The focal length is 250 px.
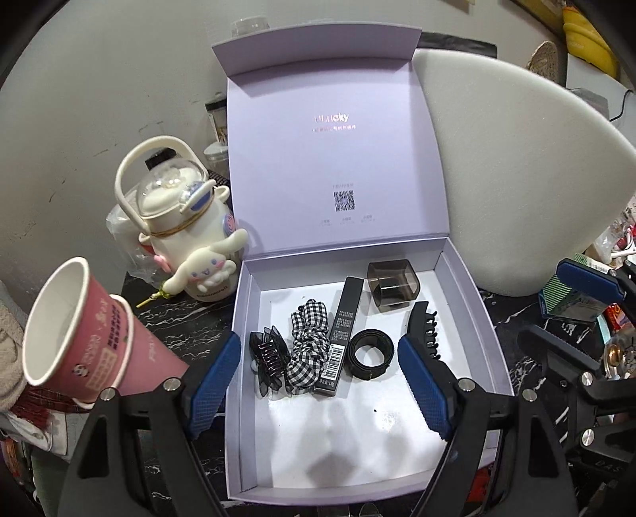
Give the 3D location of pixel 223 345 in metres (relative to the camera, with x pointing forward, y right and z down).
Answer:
(0.096, -0.040, 0.033)

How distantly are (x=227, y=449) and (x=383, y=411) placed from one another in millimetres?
135

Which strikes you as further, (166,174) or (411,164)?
(411,164)

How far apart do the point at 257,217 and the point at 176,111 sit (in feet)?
0.969

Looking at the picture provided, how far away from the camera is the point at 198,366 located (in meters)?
0.082

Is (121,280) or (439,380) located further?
(121,280)

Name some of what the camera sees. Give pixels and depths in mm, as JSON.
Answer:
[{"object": "lavender box", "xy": [469, 294], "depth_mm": 201}]

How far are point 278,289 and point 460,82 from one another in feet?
0.996

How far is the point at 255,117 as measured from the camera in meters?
0.216

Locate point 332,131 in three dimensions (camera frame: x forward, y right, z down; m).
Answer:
(0.217, 0.015, -0.138)

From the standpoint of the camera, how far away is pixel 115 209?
8.69 inches

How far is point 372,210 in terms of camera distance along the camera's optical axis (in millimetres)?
230

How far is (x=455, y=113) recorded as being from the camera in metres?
0.181

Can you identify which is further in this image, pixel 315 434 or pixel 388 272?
pixel 388 272

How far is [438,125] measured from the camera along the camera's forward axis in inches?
8.20

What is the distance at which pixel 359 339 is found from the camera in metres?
0.209

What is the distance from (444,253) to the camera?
24.3 centimetres

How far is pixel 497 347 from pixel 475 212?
13.8cm
